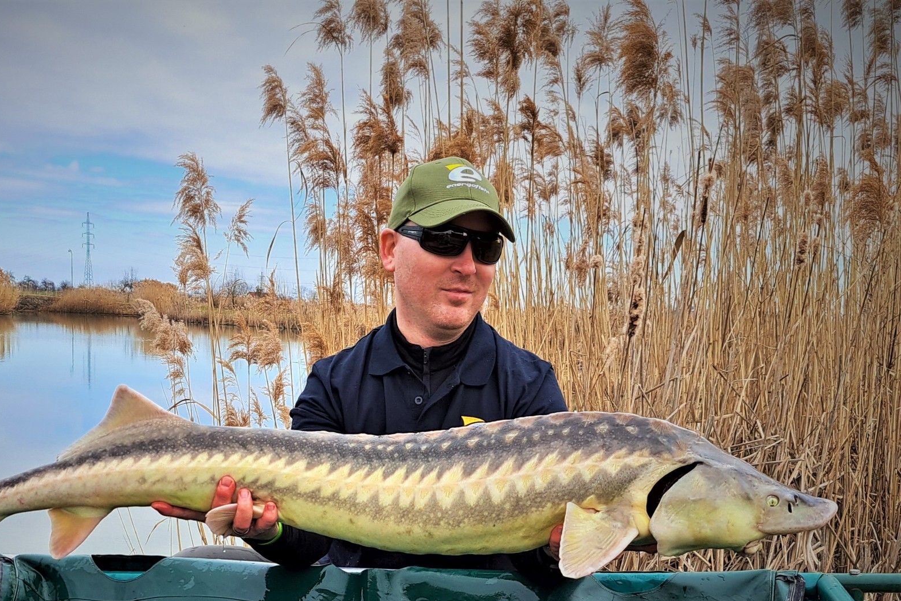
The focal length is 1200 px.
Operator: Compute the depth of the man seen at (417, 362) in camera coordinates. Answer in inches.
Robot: 66.2
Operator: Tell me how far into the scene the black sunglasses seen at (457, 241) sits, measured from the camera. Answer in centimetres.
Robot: 156.7
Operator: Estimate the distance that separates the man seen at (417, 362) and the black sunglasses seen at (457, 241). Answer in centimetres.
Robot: 19.6
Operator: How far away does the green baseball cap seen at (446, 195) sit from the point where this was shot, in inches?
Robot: 61.7
